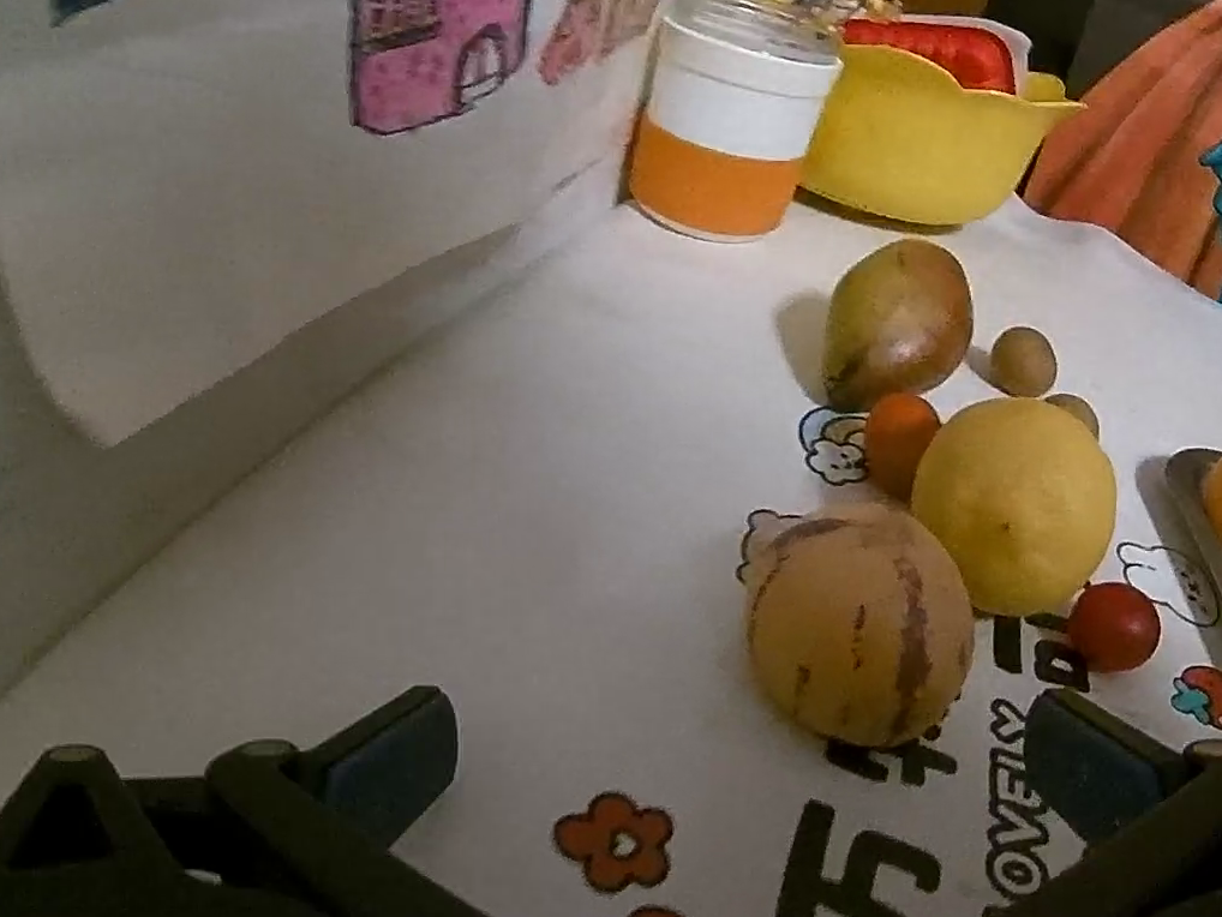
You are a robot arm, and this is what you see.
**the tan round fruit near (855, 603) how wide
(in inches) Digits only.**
1.8

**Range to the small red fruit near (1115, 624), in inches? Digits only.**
8.5

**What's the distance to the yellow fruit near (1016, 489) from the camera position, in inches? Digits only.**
8.0

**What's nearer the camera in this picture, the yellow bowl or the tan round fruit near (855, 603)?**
tan round fruit

